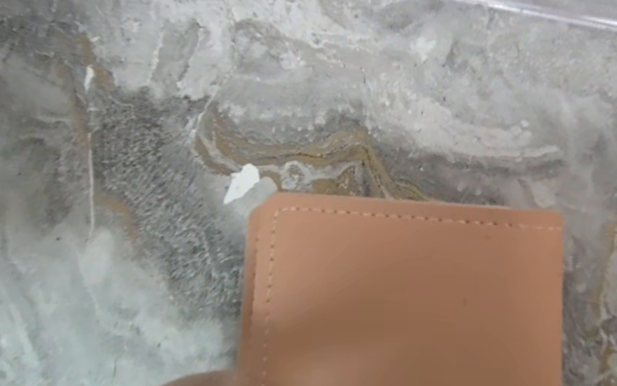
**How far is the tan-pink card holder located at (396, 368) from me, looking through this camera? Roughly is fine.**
about 0.11 m

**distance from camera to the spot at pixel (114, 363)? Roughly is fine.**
about 0.16 m

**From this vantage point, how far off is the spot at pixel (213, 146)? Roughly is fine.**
about 0.16 m

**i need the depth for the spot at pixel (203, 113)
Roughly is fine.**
about 0.16 m

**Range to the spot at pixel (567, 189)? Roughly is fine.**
about 0.12 m

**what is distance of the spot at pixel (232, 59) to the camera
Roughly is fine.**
about 0.16 m

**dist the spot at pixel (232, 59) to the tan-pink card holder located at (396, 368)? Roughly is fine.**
about 0.10 m

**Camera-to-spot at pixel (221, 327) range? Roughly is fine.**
about 0.15 m

